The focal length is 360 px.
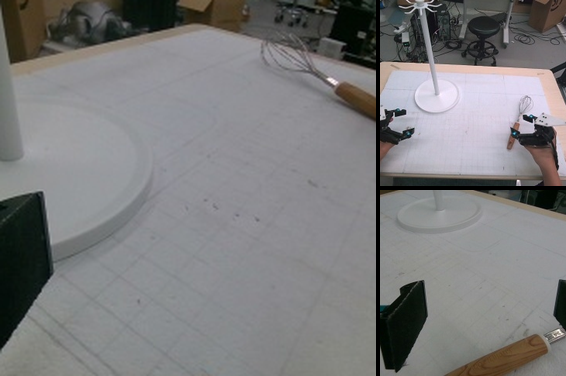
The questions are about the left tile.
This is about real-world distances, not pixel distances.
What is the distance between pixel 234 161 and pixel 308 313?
0.493 ft

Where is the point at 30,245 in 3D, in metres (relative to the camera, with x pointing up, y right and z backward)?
(-0.013, -0.036, -0.082)

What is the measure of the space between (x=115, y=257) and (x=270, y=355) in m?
0.097

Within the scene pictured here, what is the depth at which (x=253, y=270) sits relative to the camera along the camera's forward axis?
0.213 m

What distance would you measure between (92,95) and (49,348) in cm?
28.8

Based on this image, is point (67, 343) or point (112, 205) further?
point (112, 205)

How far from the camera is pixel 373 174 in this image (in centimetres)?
32.3

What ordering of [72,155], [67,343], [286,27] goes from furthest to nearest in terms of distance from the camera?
[286,27]
[72,155]
[67,343]

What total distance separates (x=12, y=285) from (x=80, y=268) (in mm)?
128

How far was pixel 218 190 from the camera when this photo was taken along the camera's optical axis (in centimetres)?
27.4

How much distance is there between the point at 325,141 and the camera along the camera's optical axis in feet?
1.194

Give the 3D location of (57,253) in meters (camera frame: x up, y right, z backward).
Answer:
(-0.036, -0.072, -0.197)

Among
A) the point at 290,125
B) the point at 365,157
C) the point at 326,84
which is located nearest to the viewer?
the point at 365,157

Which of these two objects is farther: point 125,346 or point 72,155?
point 72,155

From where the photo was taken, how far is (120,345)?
0.165 meters

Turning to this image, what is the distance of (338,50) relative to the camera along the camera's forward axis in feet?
9.331

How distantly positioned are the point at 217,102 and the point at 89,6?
224.7cm

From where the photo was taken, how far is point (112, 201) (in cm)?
23.1

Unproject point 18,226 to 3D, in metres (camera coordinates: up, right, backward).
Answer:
(-0.008, -0.037, -0.078)

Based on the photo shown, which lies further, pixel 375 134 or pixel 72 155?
pixel 375 134

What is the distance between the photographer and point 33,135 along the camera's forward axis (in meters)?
0.285

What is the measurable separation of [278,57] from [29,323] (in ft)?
1.845

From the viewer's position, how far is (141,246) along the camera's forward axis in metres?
0.216
